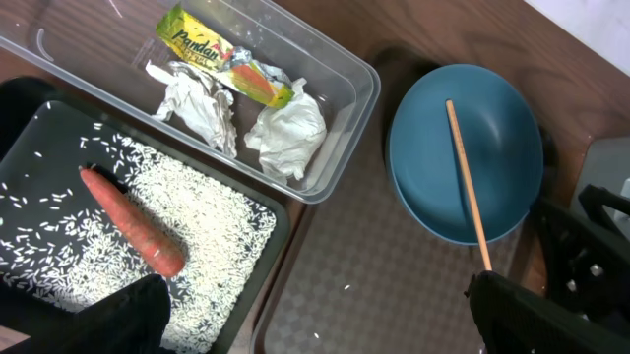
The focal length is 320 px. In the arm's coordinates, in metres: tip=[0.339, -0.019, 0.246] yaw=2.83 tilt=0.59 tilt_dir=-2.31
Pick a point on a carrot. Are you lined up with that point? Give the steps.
Carrot: at (158, 250)
Where the gripper would land: (251, 225)
Gap right in the image ≈ -0.085 m
Gap up in the image ≈ -0.021 m
Image right, in the arm's axes = (cos(yaw), sin(yaw)) = (cos(2.83), sin(2.83)) = (-0.952, 0.307)
Image up, in the arm's axes = (-sin(yaw), cos(yaw)) = (-0.307, -0.952)
Move = gap right × image right + gap up × image up = -0.085 × (-0.952, 0.307) + (-0.021) × (-0.307, -0.952) = (0.087, -0.006) m
Goal = tip + move = (0.339, -0.019) + (0.087, -0.006) = (0.426, -0.025) m
Length of the move = √(0.087² + (-0.006)²) = 0.087 m
Lined up (within 0.02 m)? 0.087 ≥ 0.02, so no
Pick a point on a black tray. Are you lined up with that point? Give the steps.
Black tray: at (27, 93)
Where the gripper would land: (251, 225)
Gap right in the image ≈ -0.196 m
Gap up in the image ≈ 0.115 m
Image right, in the arm's axes = (cos(yaw), sin(yaw)) = (cos(2.83), sin(2.83)) = (-0.952, 0.307)
Image up, in the arm's axes = (-sin(yaw), cos(yaw)) = (-0.307, -0.952)
Move = gap right × image right + gap up × image up = -0.196 × (-0.952, 0.307) + 0.115 × (-0.307, -0.952) = (0.151, -0.170) m
Goal = tip + move = (0.339, -0.019) + (0.151, -0.170) = (0.490, -0.189) m
Length of the move = √(0.151² + (-0.170)²) = 0.227 m
Lined up (within 0.02 m)? 0.227 ≥ 0.02, so no
